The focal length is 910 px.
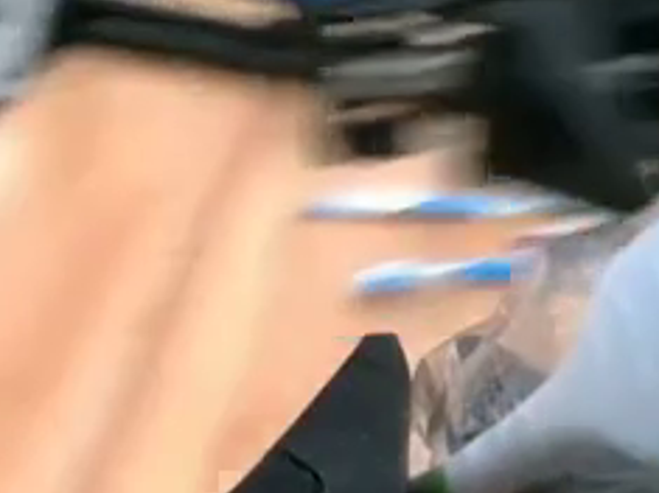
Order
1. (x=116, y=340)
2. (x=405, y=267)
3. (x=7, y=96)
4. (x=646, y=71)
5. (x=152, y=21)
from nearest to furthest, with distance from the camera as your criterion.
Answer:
(x=646, y=71)
(x=116, y=340)
(x=405, y=267)
(x=7, y=96)
(x=152, y=21)

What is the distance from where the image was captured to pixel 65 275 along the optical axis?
50.1 cm

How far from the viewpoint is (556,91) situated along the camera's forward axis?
236 millimetres

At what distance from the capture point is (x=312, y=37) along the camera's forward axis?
2.292 feet

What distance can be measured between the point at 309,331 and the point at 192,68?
0.32m

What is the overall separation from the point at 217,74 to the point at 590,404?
0.68 m

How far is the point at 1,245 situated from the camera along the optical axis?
20.30 inches

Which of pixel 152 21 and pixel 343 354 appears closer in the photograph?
pixel 343 354

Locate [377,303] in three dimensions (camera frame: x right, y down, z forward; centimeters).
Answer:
(2.7, 3.2, 51.8)

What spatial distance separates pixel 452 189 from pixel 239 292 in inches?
7.55

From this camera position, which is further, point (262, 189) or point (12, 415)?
point (262, 189)

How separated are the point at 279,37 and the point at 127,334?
1.150ft

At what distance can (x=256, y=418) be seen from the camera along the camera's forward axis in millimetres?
438

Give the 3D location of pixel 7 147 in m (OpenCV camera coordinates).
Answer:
(-0.213, -0.066, 0.595)

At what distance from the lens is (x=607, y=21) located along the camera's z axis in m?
0.26

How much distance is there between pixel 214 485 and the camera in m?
0.40

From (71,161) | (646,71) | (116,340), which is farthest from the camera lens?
(71,161)

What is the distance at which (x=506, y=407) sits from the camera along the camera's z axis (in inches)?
3.18

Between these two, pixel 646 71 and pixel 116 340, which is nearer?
pixel 646 71

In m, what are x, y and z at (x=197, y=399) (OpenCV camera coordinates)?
(-0.064, 0.074, 0.443)

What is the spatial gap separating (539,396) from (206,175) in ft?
1.78

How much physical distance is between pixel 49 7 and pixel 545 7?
534mm

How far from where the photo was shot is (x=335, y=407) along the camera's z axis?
0.08m
